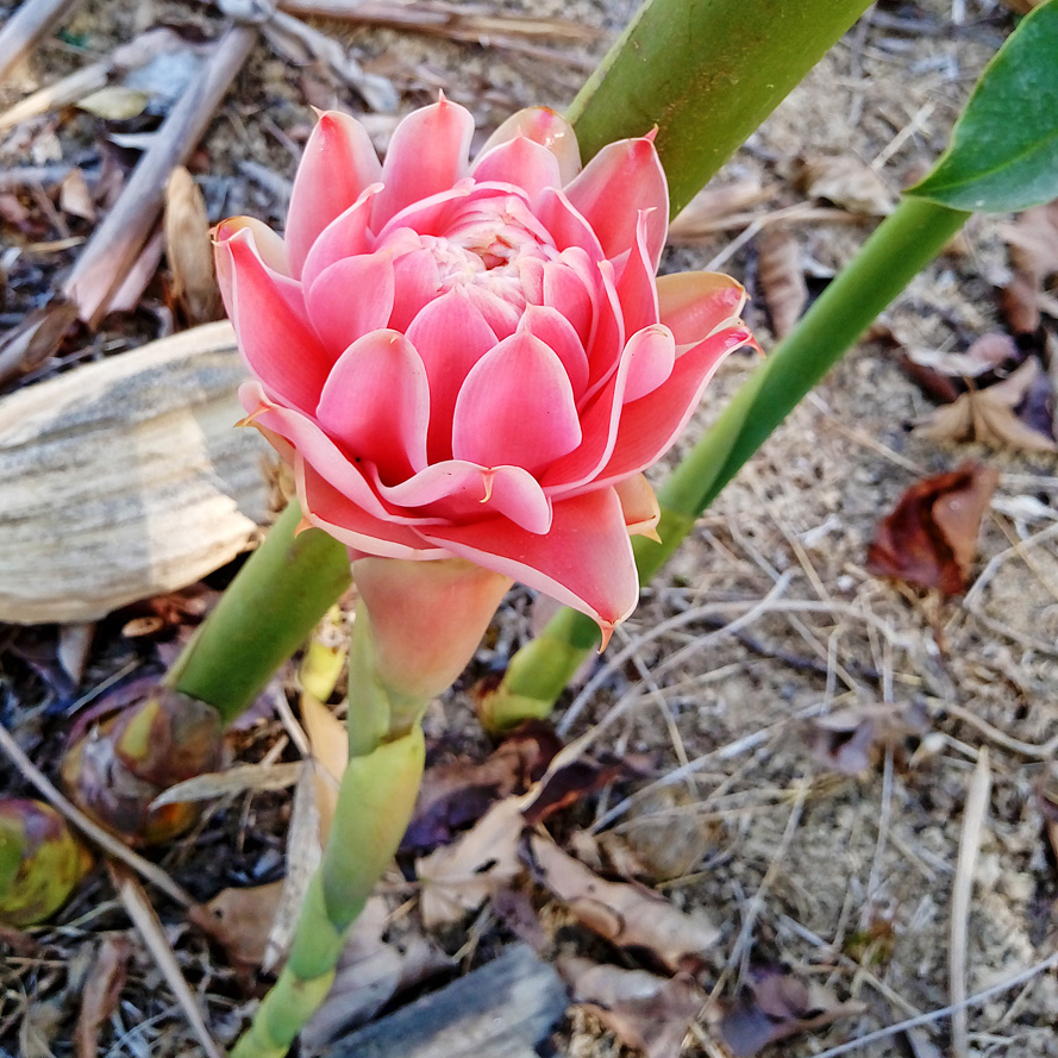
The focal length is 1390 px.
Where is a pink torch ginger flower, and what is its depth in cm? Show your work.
Pixel: (477, 355)
Endpoints: (342, 114), (612, 624)
Apparent span = sqrt((612 - 342)^2 + (624 - 114)^2) = 577 px
Physical span ≈ 11.3 cm
Depth = focal length * physical span / apparent span = 1390 * 11.3 / 577 = 27.2 cm
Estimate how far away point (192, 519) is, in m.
0.50
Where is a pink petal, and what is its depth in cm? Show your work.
Pixel: (561, 555)
Endpoints: (421, 530), (636, 568)
Apparent span = sqrt((636 - 421)^2 + (568 - 530)^2) = 218 px
Physical span ≈ 4.2 cm
Depth = focal length * physical span / apparent span = 1390 * 4.2 / 218 = 26.8 cm
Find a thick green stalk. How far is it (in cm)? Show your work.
Pixel: (740, 436)
Endpoints: (490, 727), (932, 202)
Apparent span = sqrt((932 - 490)^2 + (727 - 202)^2) = 686 px
Physical span ≈ 18.8 cm
Depth = focal length * physical span / apparent span = 1390 * 18.8 / 686 = 38.1 cm
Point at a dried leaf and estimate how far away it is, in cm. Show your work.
Pixel: (621, 907)
Endpoints: (533, 861), (703, 952)
Apparent span = sqrt((703 - 533)^2 + (952 - 861)^2) = 193 px
Physical span ≈ 6.6 cm
Depth = focal length * physical span / apparent span = 1390 * 6.6 / 193 = 47.5 cm
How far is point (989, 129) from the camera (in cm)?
28.3
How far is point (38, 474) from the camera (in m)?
0.49
